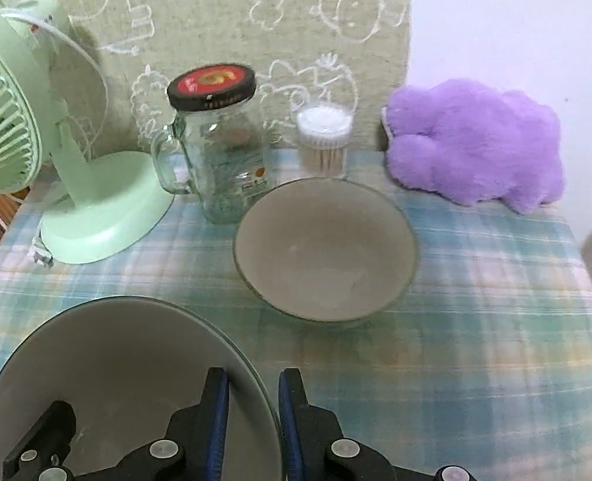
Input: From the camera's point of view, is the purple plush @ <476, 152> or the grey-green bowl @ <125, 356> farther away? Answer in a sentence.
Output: Of the grey-green bowl @ <125, 356> and the purple plush @ <476, 152>, the more distant from the viewpoint is the purple plush.
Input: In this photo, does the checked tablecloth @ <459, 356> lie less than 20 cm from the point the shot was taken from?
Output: Nope.
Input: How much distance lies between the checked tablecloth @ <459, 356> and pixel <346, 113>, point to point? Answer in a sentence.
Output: The Euclidean distance from the checked tablecloth @ <459, 356> to pixel <346, 113> measures 25.1 cm.
